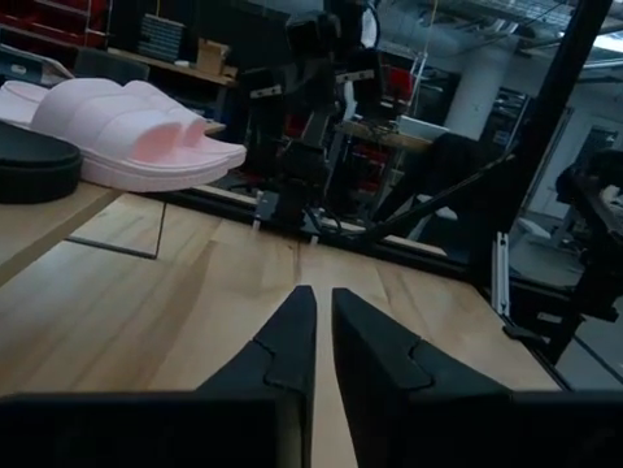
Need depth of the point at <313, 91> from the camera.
It's 535 mm away.
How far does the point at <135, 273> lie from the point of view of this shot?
The depth is 492 mm.
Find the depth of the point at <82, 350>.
The point at <82, 350> sits about 348 mm away.
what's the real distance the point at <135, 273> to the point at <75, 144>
Roughly 237 mm in a straight line.
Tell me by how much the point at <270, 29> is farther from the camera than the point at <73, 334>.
About 4479 mm further away.
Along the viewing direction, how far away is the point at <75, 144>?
Maybe 287 mm.
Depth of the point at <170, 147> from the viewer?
I'd say 338 mm.
